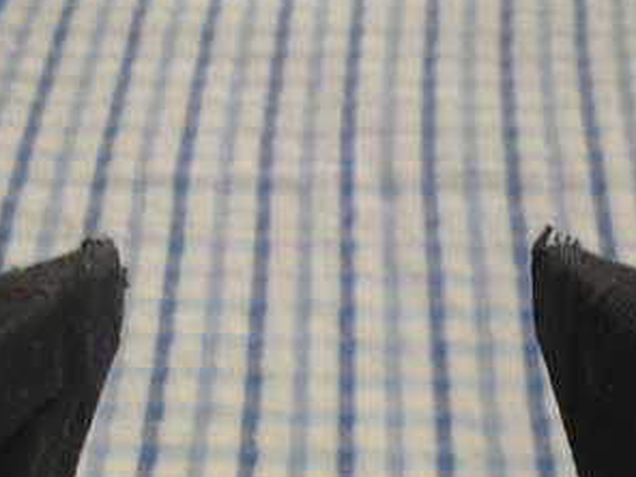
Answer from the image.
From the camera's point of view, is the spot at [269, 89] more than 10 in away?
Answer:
yep
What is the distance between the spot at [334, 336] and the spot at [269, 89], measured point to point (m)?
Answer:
0.114
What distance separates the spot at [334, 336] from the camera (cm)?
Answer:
39.0
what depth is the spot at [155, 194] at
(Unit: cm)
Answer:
43.3
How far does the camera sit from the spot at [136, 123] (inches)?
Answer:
18.0
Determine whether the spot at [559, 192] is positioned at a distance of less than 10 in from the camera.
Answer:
nope
